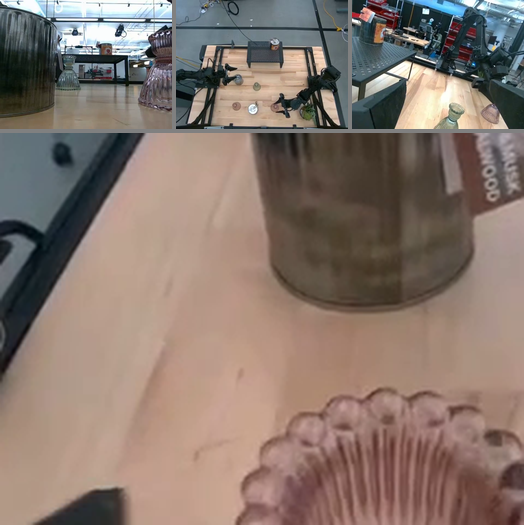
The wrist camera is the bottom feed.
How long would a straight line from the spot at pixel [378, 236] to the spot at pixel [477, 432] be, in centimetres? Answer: 14.3 cm.
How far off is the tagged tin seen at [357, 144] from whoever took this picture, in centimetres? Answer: 21.0 cm.
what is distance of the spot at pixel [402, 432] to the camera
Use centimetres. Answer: 9.8 cm.
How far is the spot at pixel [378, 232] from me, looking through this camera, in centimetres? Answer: 22.8 cm.
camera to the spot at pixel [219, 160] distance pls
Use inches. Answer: 13.6 in.
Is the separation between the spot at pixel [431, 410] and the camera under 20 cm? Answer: Yes.
